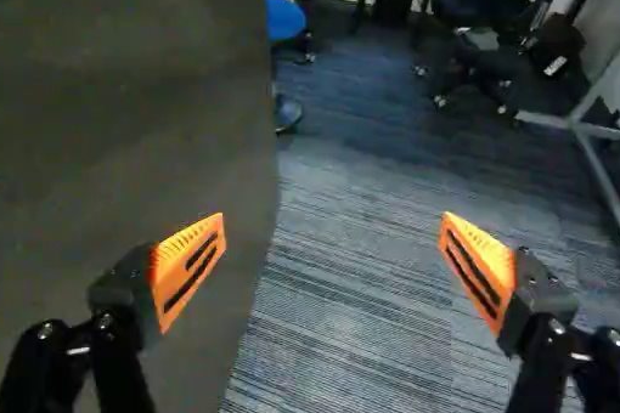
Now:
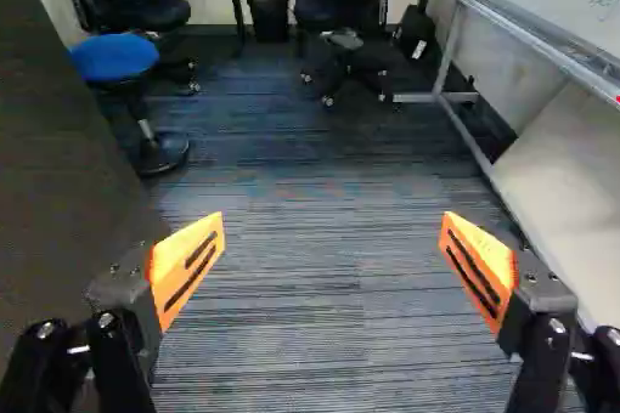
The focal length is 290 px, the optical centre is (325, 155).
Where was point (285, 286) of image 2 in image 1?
[375, 276]
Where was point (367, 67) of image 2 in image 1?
[491, 73]
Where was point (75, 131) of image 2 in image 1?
[257, 86]
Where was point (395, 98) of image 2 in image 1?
[519, 115]
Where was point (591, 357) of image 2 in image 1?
on the gripper
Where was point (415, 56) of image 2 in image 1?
[548, 72]
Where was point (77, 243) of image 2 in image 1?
[238, 187]
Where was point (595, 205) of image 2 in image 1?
out of view
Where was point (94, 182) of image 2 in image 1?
[255, 135]
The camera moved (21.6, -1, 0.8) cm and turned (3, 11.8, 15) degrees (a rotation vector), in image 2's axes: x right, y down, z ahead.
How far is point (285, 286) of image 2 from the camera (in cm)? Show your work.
In image 1: (375, 276)
Lens distortion: small
Without the rotation = (375, 276) rotated by (-3, -11.8, -15) degrees = (347, 281)
Shift in x = 347 - 285 = 62 px
Pixels from centre = 347 - 325 = 22 px
Depth = (focal length * move right - pixels from centre * move ahead) / shift = (290 * 21.6 - 22 * 0.8) / 62 = (6264 - 17.6) / 62 = 6246.4 / 62 = 100.7 cm
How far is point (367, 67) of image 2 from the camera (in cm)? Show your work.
In image 1: (491, 73)
Lens distortion: small
Without the rotation = (491, 73) rotated by (-3, -11.8, -15) degrees = (396, 66)
Shift in x = 396 - 367 = 29 px
Pixels from centre = 396 - 325 = 71 px
Depth = (focal length * move right - pixels from centre * move ahead) / shift = (290 * 21.6 - 71 * 0.8) / 29 = (6264 - 56.8) / 29 = 6207.2 / 29 = 214.0 cm
